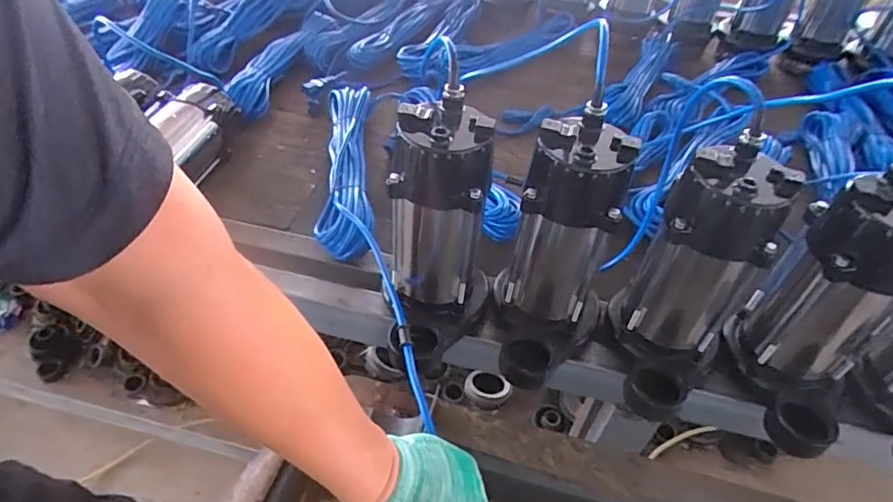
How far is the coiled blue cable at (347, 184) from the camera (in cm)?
76.5
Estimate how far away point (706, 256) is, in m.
0.47
